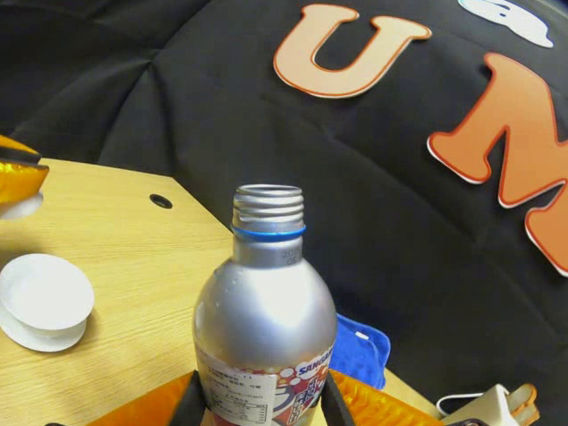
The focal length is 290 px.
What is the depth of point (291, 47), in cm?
46.3
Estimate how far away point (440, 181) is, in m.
0.37
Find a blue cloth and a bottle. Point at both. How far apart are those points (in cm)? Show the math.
Blue cloth: pixel (358, 353), depth: about 42.8 cm
Bottle: pixel (267, 310), depth: about 8.9 cm
Gap across the image: about 23.6 cm
Depth gap = 42.8 - 8.9 = 33.9 cm
Straight-line distance = sqrt(gap across the image^2 + depth gap^2) = sqrt(23.6^2 + 33.9^2) = 41.3 cm
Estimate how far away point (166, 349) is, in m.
0.26
